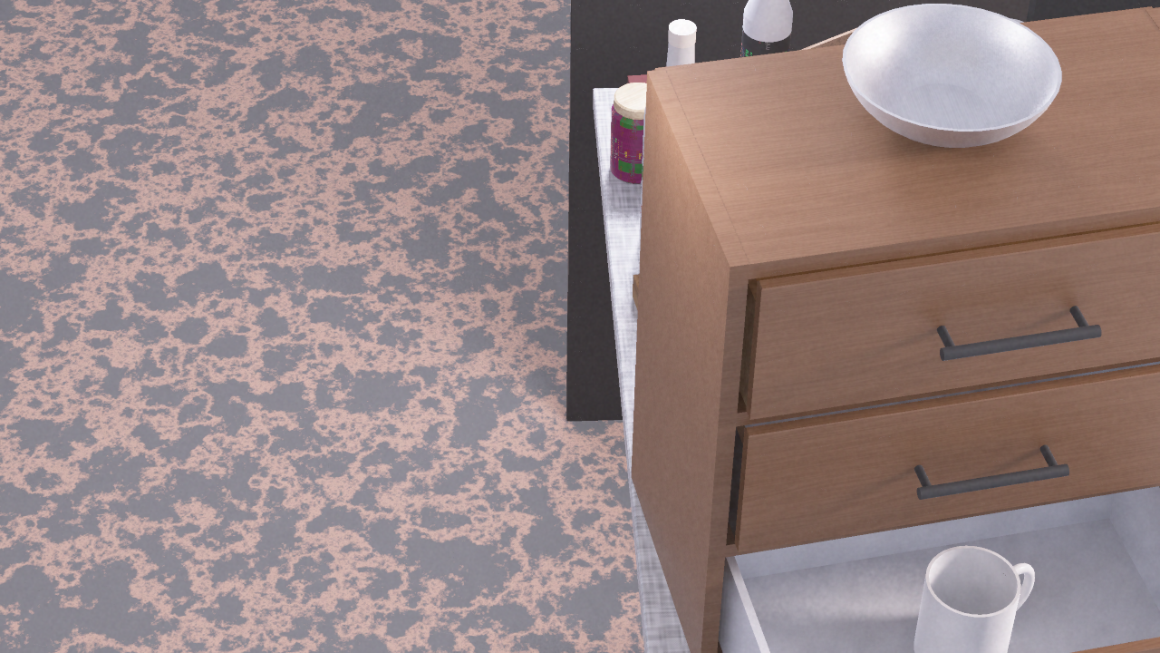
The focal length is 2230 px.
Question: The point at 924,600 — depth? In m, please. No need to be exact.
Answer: 2.1 m

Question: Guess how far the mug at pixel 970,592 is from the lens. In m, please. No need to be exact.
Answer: 2.1 m

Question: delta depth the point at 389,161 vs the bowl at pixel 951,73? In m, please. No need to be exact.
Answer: 2.2 m

